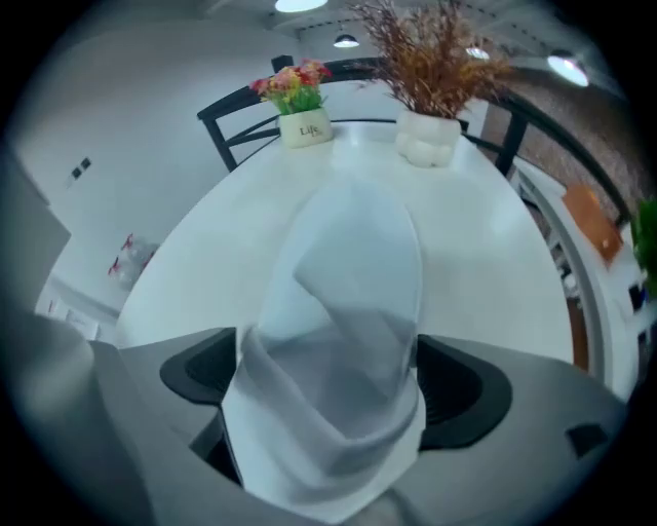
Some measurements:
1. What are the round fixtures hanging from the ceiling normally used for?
Lighting the room
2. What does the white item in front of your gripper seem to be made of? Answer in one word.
Fabric
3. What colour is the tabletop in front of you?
The tabletop is white.
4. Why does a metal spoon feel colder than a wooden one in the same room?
Metal conducts heat away from your hand faster than wood does.
5. Is the spot at column 349, row 288 at a shallower depth than point column 429, row 152? True or false?
true
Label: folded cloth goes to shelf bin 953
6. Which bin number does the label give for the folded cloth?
Bin 953
